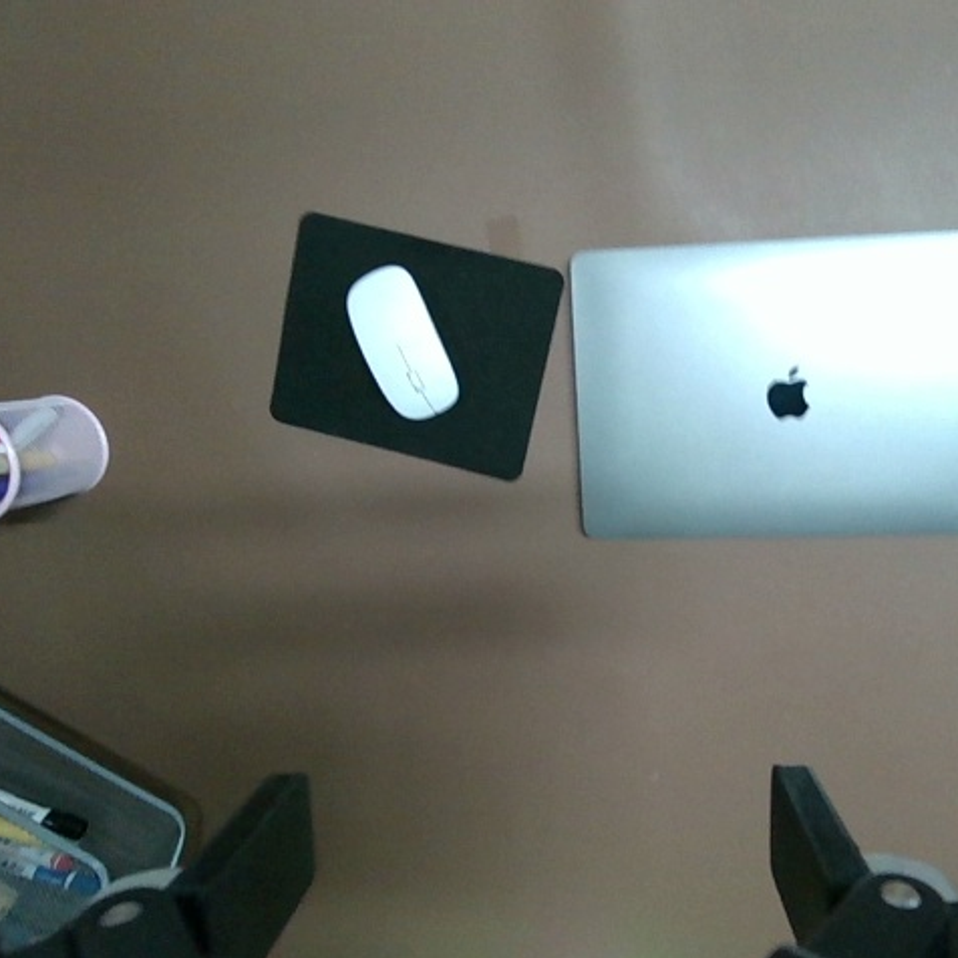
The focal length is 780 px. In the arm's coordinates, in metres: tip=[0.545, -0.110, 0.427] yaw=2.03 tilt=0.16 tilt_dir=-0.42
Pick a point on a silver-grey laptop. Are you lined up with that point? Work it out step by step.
Silver-grey laptop: pixel (810, 383)
Going straight down, the gripper lands at: (651, 466)
Offset right in the picture ≈ 0.114 m
Offset up in the picture ≈ 0.061 m
Picture right, in the arm's axes = (cos(yaw), sin(yaw)) = (cos(2.03), sin(2.03)) = (-0.443, 0.896)
Picture up, in the arm's axes = (-sin(yaw), cos(yaw)) = (-0.896, -0.443)
Move = offset right × picture right + offset up × picture up = 0.114 × (-0.443, 0.896) + 0.061 × (-0.896, -0.443) = (-0.105, 0.075) m
Target = tip + move = (0.545, -0.110) + (-0.105, 0.075) = (0.440, -0.035) m
Length of the move = √((-0.105)² + 0.075²) = 0.129 m
Lined up (within 0.02 m)? 0.129 ≥ 0.02, so no
